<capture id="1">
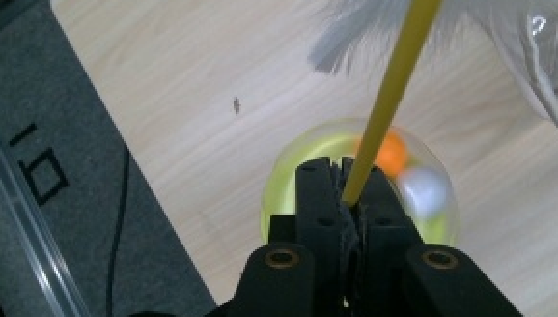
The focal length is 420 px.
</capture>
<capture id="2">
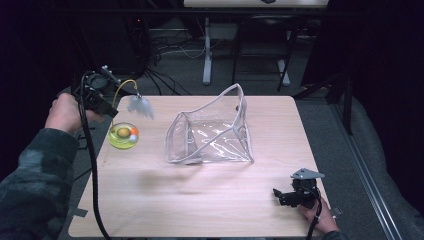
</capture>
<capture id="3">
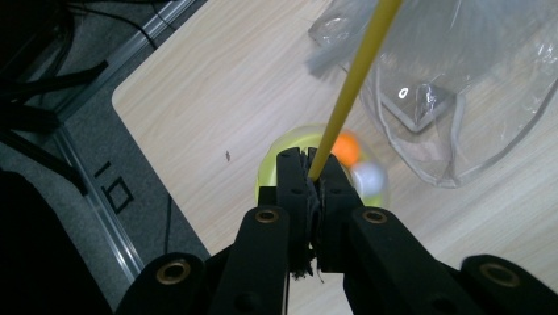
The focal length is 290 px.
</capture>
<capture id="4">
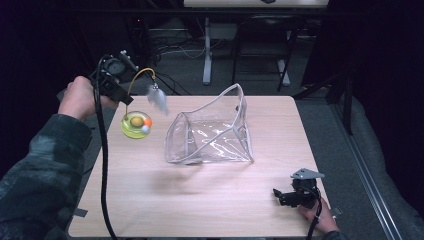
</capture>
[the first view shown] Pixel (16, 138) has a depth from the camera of 122.3 cm.
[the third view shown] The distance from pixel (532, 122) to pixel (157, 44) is 130.5 cm.
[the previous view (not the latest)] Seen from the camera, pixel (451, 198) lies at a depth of 35.7 cm.
